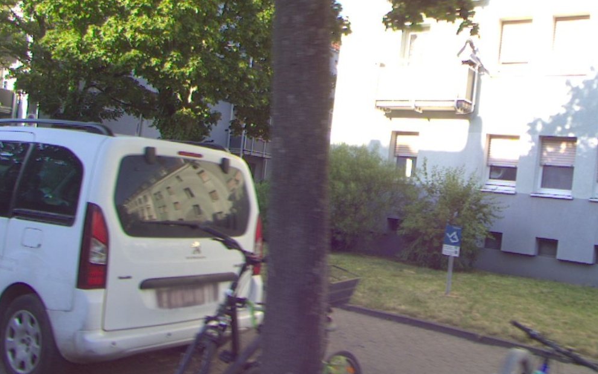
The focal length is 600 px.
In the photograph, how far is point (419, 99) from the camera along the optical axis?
14778mm

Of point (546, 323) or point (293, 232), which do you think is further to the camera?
point (546, 323)

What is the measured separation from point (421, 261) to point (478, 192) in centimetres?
191

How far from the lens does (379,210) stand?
43.4 feet

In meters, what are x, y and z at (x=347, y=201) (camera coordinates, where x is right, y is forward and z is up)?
(1.06, 13.03, -0.31)

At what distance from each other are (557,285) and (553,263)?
1296 mm

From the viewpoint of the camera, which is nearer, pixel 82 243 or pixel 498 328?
pixel 82 243

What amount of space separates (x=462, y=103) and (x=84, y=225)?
1159 centimetres

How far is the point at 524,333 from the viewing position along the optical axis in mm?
6836

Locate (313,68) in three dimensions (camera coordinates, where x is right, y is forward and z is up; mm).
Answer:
(84, 2993, 558)

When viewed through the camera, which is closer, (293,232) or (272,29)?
(293,232)

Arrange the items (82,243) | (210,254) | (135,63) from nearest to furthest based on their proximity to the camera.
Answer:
1. (82,243)
2. (210,254)
3. (135,63)

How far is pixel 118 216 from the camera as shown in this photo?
4223 mm

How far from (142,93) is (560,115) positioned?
64.9 ft

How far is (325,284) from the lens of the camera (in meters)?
2.95

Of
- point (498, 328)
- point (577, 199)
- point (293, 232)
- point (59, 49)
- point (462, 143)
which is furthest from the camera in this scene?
point (59, 49)

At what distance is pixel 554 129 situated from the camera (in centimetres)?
1300

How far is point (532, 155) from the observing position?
13.3 metres

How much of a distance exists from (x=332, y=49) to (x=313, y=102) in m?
0.30

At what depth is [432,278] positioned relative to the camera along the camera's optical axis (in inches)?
420

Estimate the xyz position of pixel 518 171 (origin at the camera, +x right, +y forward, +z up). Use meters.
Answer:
(5.17, 13.47, 0.39)

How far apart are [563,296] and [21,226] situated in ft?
28.4

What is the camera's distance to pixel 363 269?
37.0ft
